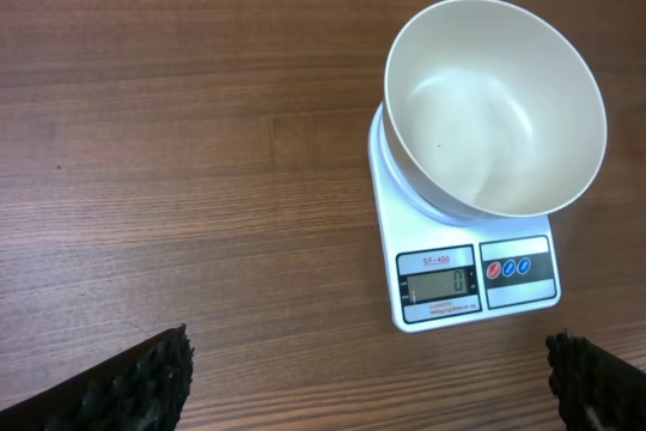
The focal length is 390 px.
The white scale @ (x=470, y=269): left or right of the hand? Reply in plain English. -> Relative to the end effector, the white scale @ (x=470, y=269) falls on the right.
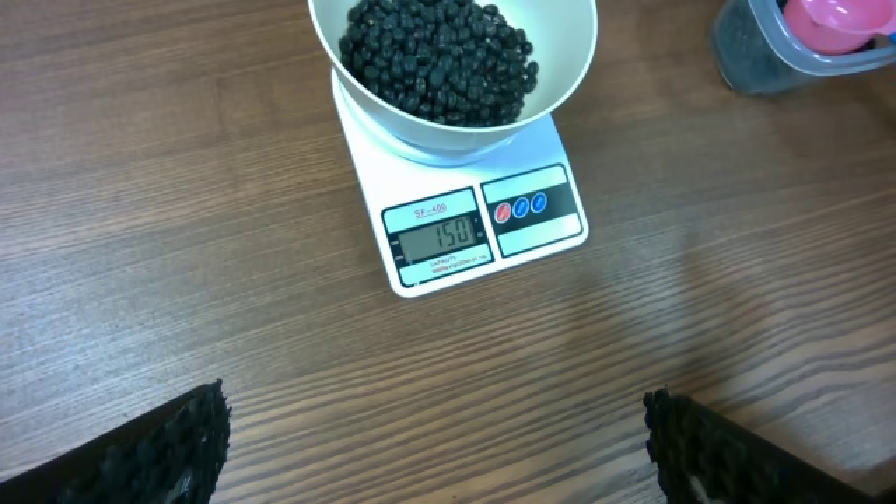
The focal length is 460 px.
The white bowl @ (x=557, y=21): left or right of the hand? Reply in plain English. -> Relative to the end effector, the white bowl @ (x=557, y=21) falls on the right.
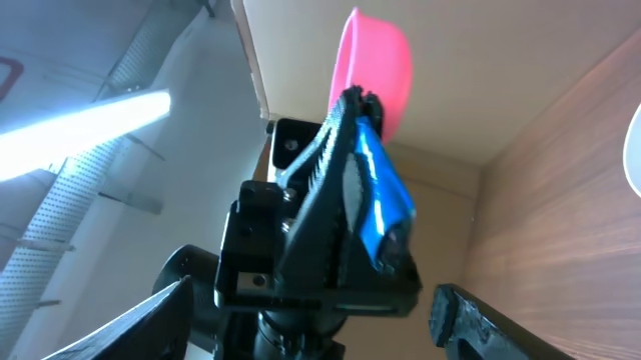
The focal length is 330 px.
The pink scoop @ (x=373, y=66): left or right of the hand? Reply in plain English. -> Relative to the end effector, the pink scoop @ (x=373, y=66) falls on the right.
